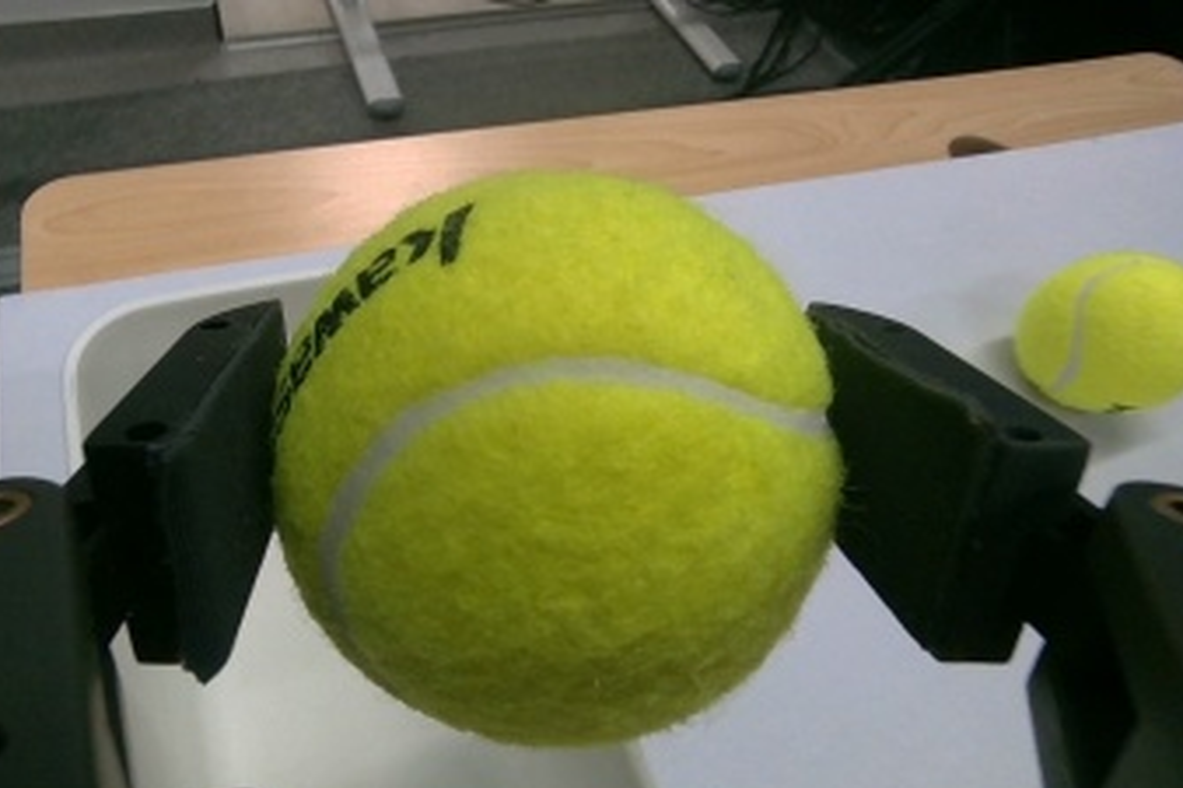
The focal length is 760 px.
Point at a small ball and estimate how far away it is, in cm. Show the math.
Location: (1118, 334)
Edges: (1120, 253), (1120, 411)
Apparent size = 411 - 253 = 158 px
Real size ≈ 6.3 cm
Distance from the camera = focal length × real size / apparent size = 760 × 6.3 / 158 = 30.3 cm
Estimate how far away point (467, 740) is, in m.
0.228
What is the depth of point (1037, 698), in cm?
7.5
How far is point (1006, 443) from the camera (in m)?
0.074
